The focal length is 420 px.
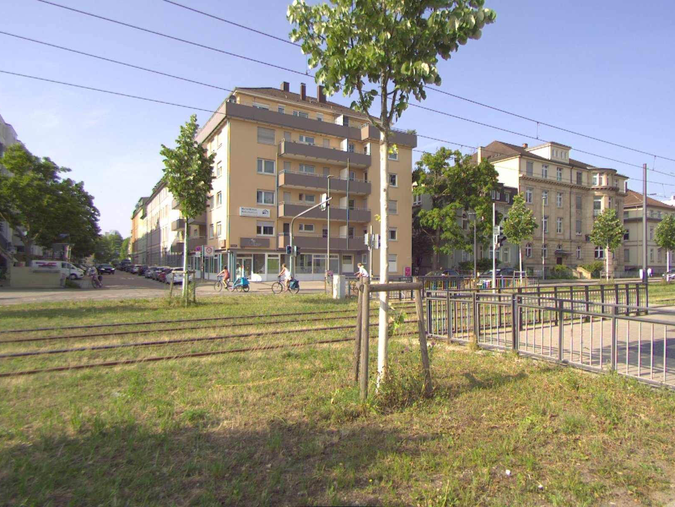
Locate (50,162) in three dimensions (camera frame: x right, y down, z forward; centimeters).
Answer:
(-2046, -625, 2992)

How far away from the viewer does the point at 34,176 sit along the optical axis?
31.7 m

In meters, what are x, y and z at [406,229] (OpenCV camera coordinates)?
(7.48, -2.55, 45.11)

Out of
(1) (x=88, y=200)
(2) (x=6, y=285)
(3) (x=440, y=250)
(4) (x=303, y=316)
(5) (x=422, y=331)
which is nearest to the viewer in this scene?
(5) (x=422, y=331)

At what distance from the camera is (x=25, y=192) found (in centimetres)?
2795

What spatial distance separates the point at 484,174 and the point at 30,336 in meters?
41.6

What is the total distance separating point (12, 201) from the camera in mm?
27680

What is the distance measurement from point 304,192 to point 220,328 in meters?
32.7

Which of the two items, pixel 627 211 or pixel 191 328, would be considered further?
pixel 627 211

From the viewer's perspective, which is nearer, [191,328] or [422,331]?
[422,331]

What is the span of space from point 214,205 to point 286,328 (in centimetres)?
3278

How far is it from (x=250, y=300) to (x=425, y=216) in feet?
110

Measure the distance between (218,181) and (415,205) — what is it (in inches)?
868

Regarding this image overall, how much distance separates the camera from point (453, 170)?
4366cm

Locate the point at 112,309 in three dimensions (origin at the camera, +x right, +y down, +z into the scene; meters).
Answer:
(-6.77, 1.60, 12.56)

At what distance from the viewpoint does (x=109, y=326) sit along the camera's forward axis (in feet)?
31.8

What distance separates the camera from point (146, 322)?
34.2 feet

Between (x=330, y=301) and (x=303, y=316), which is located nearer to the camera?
(x=303, y=316)

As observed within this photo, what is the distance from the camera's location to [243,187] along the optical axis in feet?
123

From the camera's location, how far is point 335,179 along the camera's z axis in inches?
1598

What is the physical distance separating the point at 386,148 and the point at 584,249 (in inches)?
2804

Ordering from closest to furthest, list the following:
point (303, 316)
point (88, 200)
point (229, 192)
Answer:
point (303, 316)
point (229, 192)
point (88, 200)

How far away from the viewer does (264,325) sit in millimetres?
9936
